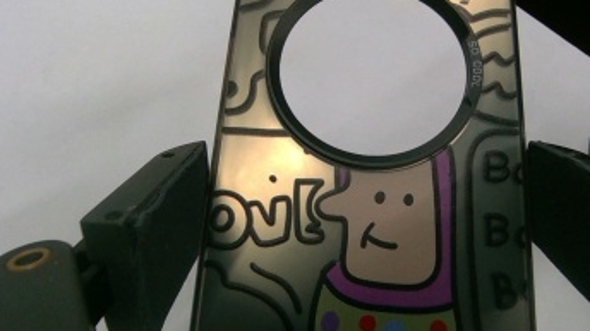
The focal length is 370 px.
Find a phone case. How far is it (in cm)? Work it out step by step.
Location: (364, 259)
Edge pixels: (213, 157), (522, 157)
Apparent size = 522 - 213 = 309 px
True size ~ 7.2 cm
Distance = focal length * true size / apparent size = 370 * 7.2 / 309 = 8.6 cm
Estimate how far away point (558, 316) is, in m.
0.200
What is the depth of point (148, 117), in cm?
19.0
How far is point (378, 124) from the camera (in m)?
0.237
